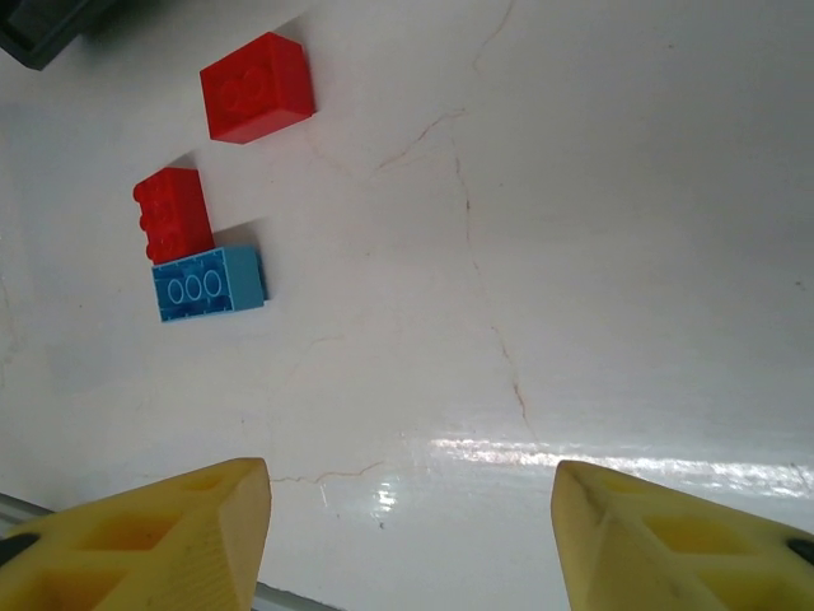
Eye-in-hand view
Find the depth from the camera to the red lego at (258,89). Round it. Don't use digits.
twenty-one centimetres
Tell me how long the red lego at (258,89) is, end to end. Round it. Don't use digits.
five centimetres
